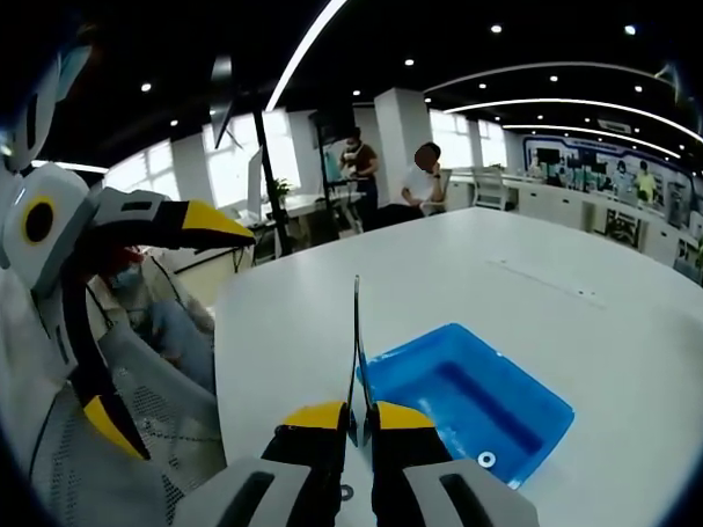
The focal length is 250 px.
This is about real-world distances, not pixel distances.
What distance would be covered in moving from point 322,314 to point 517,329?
30.2 centimetres

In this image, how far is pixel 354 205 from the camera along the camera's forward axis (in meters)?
2.538

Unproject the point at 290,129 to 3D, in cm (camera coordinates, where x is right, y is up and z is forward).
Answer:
(-111.8, 247.4, 390.4)

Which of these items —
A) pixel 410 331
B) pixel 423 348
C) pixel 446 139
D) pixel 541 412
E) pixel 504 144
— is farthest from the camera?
pixel 504 144

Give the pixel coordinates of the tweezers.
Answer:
[358, 335]

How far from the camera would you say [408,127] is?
357.5 cm

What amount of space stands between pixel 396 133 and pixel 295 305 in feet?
13.269

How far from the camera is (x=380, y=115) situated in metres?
3.837

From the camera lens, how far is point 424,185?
2.129m

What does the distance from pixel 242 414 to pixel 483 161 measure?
705.5 centimetres

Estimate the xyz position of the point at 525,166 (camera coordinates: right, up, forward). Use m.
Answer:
(5.318, 3.174, 5.771)

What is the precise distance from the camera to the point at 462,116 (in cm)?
493.4

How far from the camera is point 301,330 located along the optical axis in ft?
1.180

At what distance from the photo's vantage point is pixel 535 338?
24.8 cm

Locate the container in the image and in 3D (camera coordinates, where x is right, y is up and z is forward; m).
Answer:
[469,399], at (0.117, -0.132, 0.194)

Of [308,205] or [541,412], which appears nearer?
[541,412]

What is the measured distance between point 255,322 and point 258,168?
1.820 ft

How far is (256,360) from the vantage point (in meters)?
0.303

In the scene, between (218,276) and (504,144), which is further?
(504,144)
